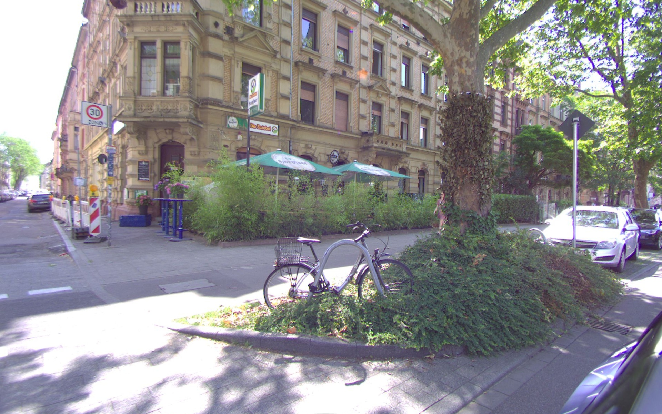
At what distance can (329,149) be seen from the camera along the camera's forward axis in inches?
762

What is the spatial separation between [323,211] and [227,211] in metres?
3.38

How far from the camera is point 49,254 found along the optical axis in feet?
28.5

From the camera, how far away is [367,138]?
67.3ft

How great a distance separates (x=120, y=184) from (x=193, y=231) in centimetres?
891

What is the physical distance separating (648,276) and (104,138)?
86.8 feet

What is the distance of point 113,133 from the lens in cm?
1877

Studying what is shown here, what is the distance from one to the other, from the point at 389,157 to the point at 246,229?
48.6ft

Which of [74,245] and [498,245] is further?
[74,245]

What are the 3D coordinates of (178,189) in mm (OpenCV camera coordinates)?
(-4467, -399, 10316)

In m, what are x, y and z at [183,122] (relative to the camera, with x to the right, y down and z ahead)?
(-5.69, -3.09, 13.65)

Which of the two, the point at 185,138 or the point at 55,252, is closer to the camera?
the point at 55,252

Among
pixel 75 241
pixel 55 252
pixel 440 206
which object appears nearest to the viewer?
pixel 440 206

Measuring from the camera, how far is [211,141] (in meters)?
14.8

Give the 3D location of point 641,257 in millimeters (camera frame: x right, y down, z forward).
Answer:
(9054, 1495, 9843)

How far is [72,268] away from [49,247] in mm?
4276

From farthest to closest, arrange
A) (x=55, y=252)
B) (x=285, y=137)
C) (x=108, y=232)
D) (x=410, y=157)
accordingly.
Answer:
(x=410, y=157) → (x=285, y=137) → (x=108, y=232) → (x=55, y=252)

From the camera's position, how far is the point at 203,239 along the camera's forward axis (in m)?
10.2

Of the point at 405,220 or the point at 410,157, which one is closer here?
the point at 405,220

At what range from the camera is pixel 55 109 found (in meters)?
8.56

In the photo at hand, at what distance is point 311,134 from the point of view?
18.5m

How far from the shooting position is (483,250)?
4972mm

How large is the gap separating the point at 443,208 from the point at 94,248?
27.8ft
